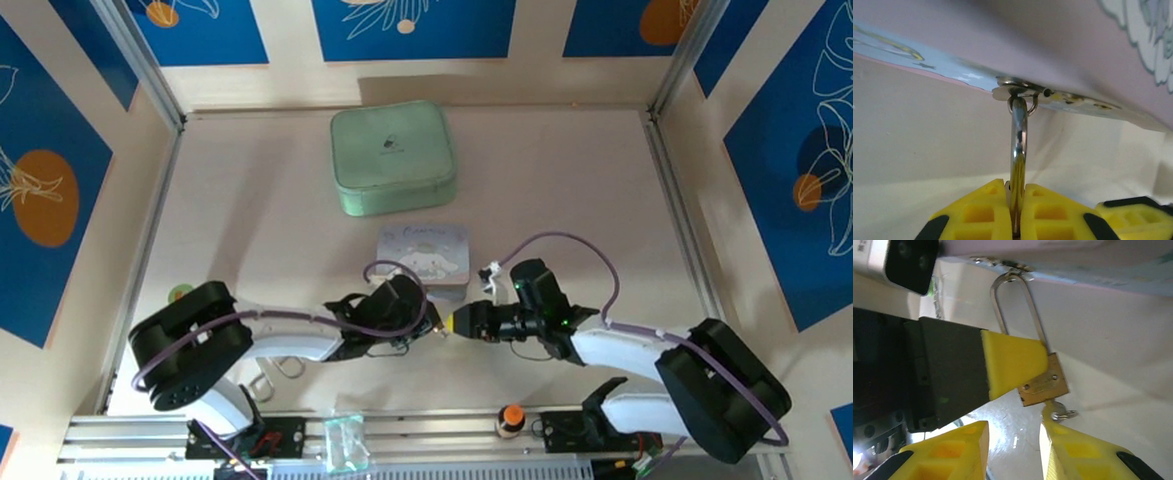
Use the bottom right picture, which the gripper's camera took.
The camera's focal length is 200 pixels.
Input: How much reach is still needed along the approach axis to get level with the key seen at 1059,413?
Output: 0.03 m.
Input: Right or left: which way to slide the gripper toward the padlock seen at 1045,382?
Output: Right.
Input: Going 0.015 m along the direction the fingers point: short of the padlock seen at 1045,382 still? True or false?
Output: True.
